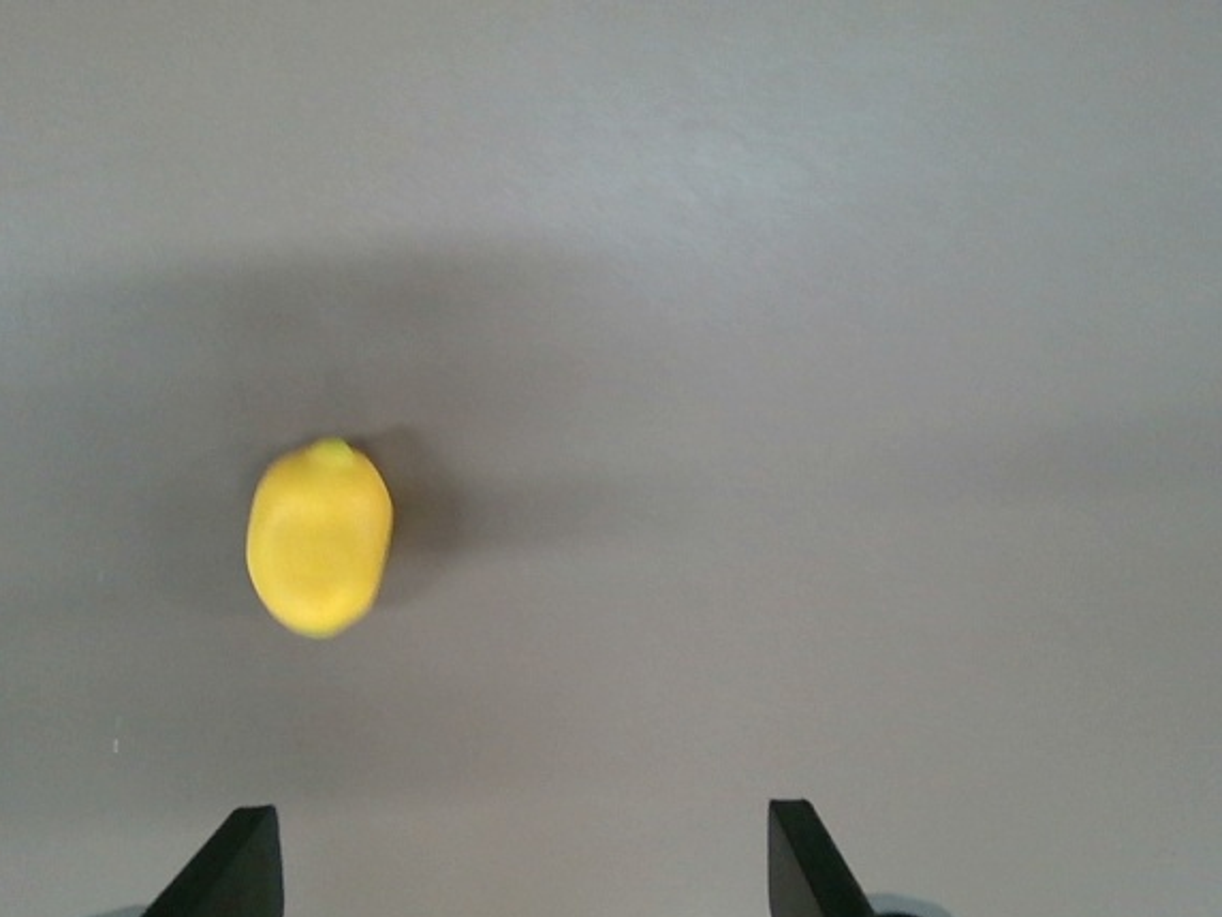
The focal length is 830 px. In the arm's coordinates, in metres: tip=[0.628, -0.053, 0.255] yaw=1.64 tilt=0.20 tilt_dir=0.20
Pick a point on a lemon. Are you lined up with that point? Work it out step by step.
Lemon: at (321, 522)
Going straight down, the gripper lands at: (537, 477)
Offset right in the picture ≈ -0.094 m
Offset up in the picture ≈ -0.005 m
Picture right, in the arm's axes = (cos(yaw), sin(yaw)) = (cos(1.64), sin(1.64)) = (-0.069, 0.998)
Picture up, in the arm's axes = (-sin(yaw), cos(yaw)) = (-0.998, -0.069)
Move = offset right * picture right + offset up * picture up = -0.094 * (-0.069, 0.998) + (-0.005) * (-0.998, -0.069) = (0.011, -0.093) m
Target = tip + move = (0.628, -0.053) + (0.011, -0.093) = (0.639, -0.146) m
Length of the move = sqrt(0.011^2 + (-0.093)^2) = 0.094 m
Lined up (within 0.02 m)? 0.094 >= 0.02, so no
